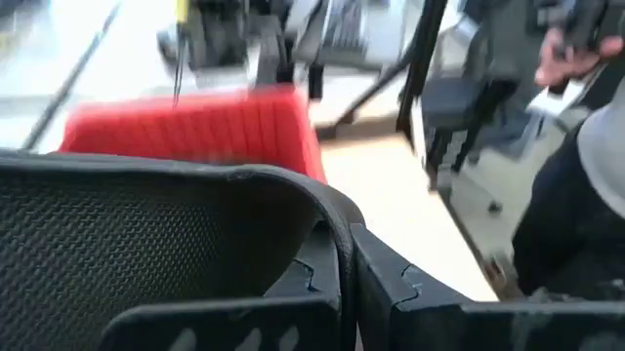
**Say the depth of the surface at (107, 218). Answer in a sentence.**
Looking through the camera, the surface at (107, 218) is about 12.3 cm away.

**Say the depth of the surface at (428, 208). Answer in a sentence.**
Looking through the camera, the surface at (428, 208) is about 69.4 cm away.

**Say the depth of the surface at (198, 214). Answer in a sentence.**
Looking through the camera, the surface at (198, 214) is about 13.3 cm away.

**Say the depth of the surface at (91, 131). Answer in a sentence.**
Looking through the camera, the surface at (91, 131) is about 57.0 cm away.

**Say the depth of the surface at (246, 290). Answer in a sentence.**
Looking through the camera, the surface at (246, 290) is about 14.6 cm away.

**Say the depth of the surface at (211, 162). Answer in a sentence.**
Looking through the camera, the surface at (211, 162) is about 69.3 cm away.

